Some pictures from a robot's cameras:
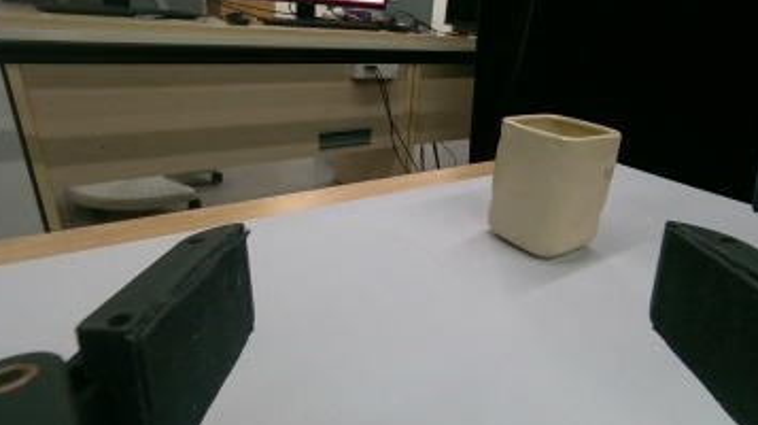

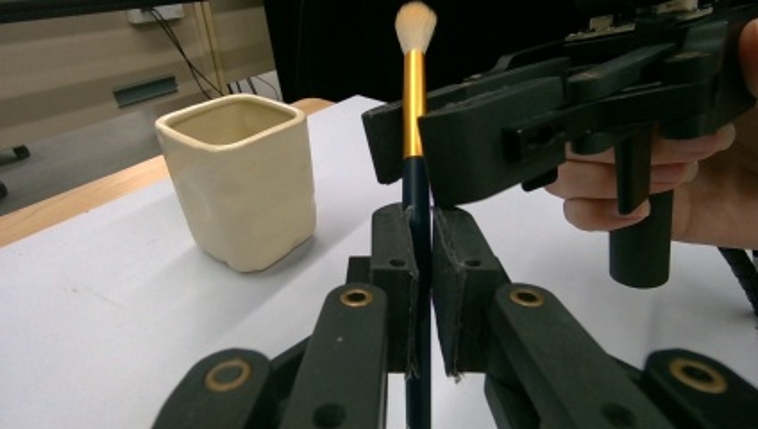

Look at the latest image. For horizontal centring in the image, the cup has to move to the right.
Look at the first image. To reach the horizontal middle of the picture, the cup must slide left.
